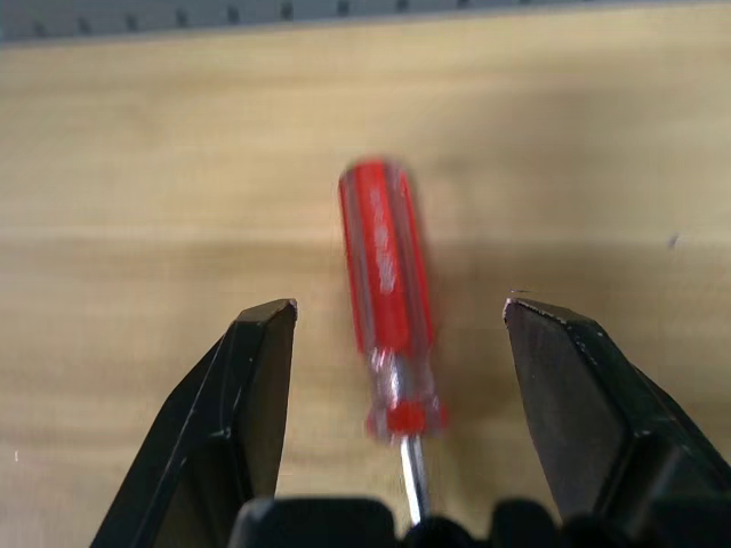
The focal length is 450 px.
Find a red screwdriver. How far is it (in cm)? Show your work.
Pixel: (386, 285)
Endpoints: (357, 345), (434, 335)
Apparent size = √((434 − 357)² + (345 − 335)²) = 78 px
Real size ≈ 2.1 cm
Depth = focal length × real size ÷ apparent size = 450 × 2.1 ÷ 78 = 12.1 cm
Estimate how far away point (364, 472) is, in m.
0.116
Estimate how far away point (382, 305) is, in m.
0.121
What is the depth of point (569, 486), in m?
0.075
